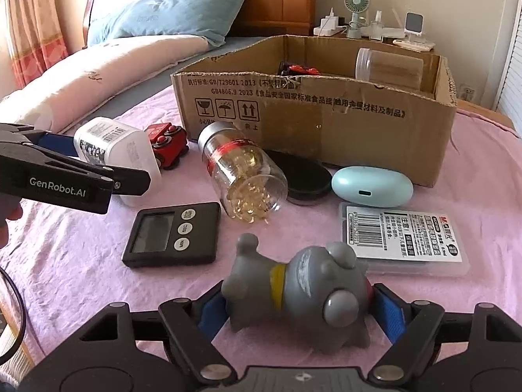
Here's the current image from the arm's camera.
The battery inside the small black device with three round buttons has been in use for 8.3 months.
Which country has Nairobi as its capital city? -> Nairobi is the capital of Kenya.
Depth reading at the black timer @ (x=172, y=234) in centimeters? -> 18.2
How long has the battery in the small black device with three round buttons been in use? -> It has been in use for 8.3 months.
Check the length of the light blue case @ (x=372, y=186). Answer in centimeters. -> 5.7
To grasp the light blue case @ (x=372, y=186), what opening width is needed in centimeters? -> 2.6
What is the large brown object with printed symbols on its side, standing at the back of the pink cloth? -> A cardboard box
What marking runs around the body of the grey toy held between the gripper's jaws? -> A yellow band runs around the grey toy's body.
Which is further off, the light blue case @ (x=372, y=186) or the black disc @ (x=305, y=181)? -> black disc
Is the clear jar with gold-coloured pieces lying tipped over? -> Yes, it is
